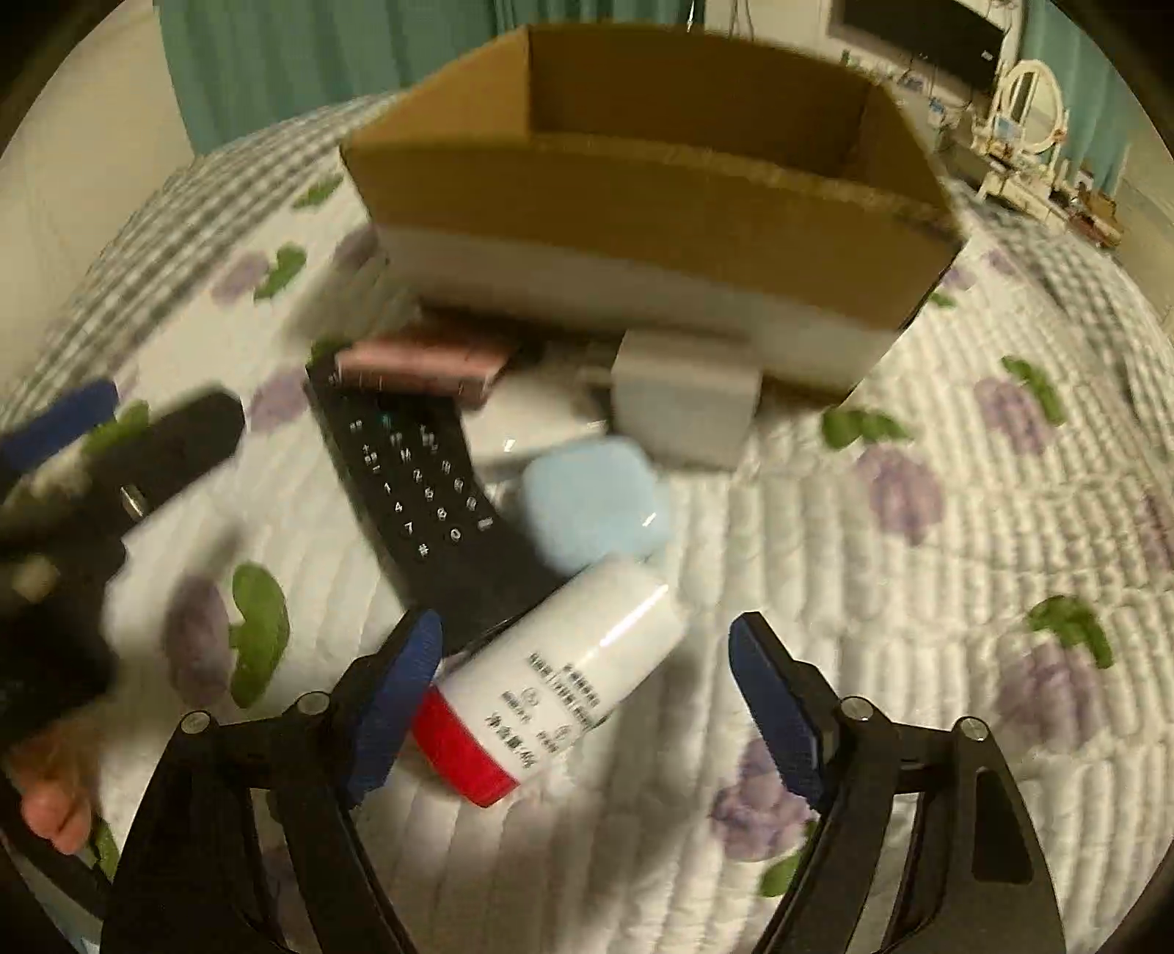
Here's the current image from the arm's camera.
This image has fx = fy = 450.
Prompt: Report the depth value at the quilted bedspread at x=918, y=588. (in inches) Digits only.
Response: 5

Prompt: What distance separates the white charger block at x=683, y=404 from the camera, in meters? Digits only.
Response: 0.16

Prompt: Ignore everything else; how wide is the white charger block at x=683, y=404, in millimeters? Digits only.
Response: 52

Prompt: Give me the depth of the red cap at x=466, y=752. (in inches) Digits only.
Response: 4

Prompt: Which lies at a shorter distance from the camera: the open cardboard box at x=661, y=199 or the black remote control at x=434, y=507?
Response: open cardboard box

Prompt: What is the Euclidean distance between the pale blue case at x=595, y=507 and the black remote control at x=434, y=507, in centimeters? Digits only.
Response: 5

